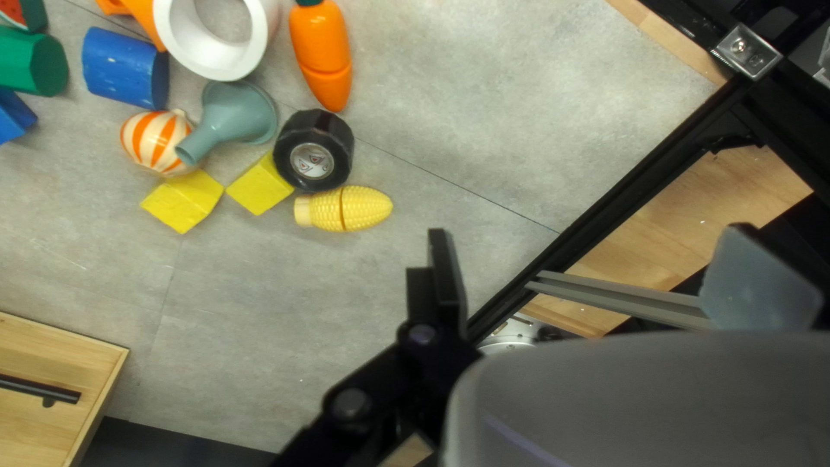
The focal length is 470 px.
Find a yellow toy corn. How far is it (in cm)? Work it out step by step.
Location: (344, 209)
Endpoints: (294, 208), (392, 208)
Size in the image = 392 − 294 = 98 px
True size ≈ 7.9 cm
Depth = focal length × true size ÷ size in the image = 470 × 7.9 ÷ 98 = 37.9 cm
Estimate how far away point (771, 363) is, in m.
0.08
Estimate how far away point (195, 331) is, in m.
0.54
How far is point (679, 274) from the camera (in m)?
0.44
